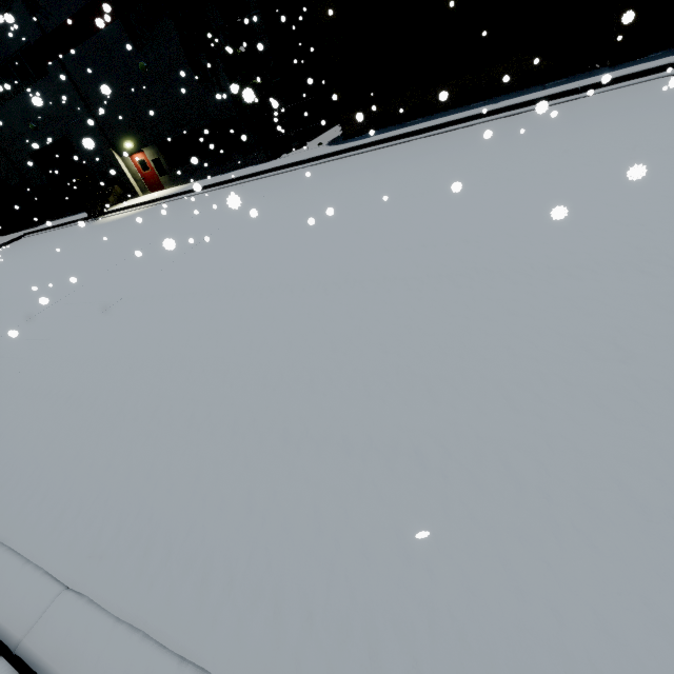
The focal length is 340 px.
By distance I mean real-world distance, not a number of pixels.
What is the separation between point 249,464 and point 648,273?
4504 mm

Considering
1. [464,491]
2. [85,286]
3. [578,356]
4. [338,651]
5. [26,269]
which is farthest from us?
[26,269]

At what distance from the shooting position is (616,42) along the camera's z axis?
1109 cm

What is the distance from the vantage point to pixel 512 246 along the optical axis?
4.72 metres

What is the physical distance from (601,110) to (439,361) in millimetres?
9990

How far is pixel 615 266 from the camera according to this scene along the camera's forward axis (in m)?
3.76

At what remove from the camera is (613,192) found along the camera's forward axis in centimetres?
515

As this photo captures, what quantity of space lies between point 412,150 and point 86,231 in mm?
18205

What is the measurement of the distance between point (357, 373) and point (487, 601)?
213 cm

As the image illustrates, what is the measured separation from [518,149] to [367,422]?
8.44 metres

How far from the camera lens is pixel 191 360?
4.79 meters

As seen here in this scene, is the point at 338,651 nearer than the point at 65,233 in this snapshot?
Yes

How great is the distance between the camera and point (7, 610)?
8.39 feet

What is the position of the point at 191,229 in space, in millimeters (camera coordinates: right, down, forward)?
(-5028, -3721, 11617)

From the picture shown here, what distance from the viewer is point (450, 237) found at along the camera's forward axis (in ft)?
18.0

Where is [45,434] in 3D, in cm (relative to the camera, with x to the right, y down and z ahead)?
(-381, 127, 441)

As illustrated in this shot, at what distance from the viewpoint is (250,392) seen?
387 centimetres

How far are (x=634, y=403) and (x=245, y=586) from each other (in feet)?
10.1

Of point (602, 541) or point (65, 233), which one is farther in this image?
point (65, 233)

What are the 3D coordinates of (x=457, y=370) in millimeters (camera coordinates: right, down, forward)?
(1159, 319, 3238)

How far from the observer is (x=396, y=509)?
7.91ft

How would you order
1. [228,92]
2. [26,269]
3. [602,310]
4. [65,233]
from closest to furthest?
[602,310] < [26,269] < [228,92] < [65,233]

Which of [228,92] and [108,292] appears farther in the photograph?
[228,92]
